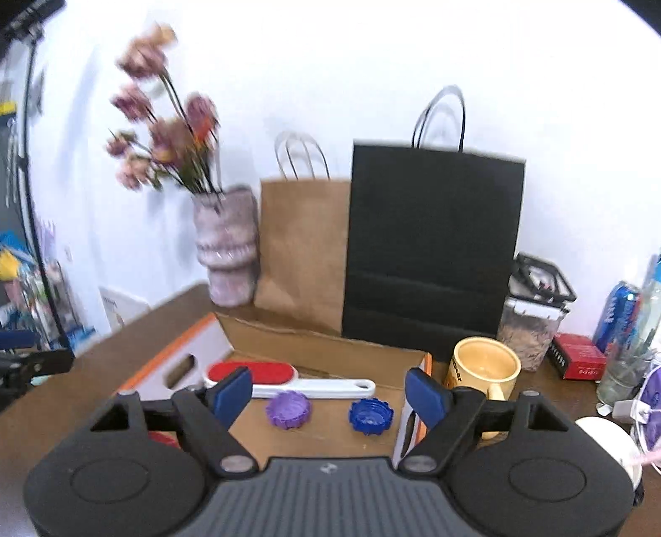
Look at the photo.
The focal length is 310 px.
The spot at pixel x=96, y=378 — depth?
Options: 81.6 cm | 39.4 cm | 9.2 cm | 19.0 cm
39.4 cm
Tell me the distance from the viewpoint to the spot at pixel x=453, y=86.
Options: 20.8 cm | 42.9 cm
42.9 cm
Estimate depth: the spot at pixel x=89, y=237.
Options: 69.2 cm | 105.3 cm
105.3 cm
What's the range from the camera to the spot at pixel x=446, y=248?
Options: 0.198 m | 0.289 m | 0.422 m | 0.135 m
0.422 m
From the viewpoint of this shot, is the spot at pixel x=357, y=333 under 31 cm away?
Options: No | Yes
No
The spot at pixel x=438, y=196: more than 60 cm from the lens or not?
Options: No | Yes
No
